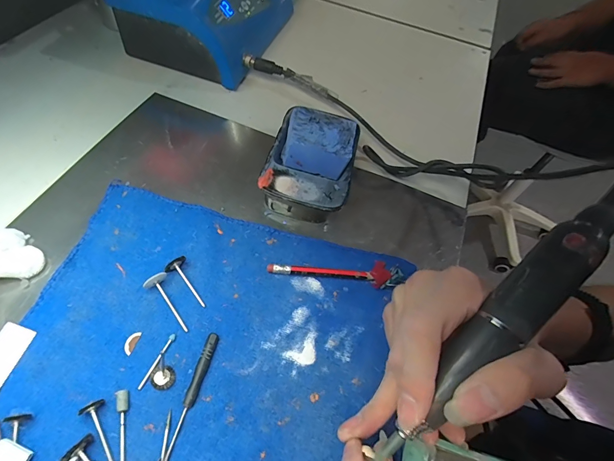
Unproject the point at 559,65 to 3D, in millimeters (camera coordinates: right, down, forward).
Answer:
(622, -409, 916)

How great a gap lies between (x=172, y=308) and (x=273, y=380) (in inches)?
3.52

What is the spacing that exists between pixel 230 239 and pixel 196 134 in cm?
14.2

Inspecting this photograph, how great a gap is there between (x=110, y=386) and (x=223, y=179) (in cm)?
19.6

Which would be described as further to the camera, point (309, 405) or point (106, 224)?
point (106, 224)

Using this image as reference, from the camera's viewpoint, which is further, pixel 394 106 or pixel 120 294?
pixel 394 106

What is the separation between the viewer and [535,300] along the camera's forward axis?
0.621 ft

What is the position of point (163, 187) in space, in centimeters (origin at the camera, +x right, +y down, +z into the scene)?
(-13.7, -4.1, 31.6)

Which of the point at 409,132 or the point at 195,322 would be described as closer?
the point at 195,322

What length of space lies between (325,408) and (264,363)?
0.165ft

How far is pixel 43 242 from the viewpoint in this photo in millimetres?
266

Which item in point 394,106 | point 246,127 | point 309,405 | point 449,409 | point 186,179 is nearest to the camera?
point 449,409

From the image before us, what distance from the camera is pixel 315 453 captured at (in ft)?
0.717

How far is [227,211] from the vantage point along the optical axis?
1.020ft

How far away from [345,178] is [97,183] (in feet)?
0.757

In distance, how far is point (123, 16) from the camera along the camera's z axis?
0.379m

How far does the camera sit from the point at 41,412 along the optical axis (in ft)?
0.662

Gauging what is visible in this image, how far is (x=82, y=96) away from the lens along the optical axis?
1.224ft

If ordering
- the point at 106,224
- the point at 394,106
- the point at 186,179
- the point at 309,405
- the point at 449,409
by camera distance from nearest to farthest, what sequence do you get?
the point at 449,409
the point at 309,405
the point at 106,224
the point at 186,179
the point at 394,106

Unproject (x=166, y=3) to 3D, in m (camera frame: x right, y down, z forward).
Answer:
(-0.154, -0.247, 0.362)

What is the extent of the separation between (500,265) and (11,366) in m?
1.464

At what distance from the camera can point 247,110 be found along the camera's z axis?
40.1 centimetres

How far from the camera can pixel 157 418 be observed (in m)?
0.212
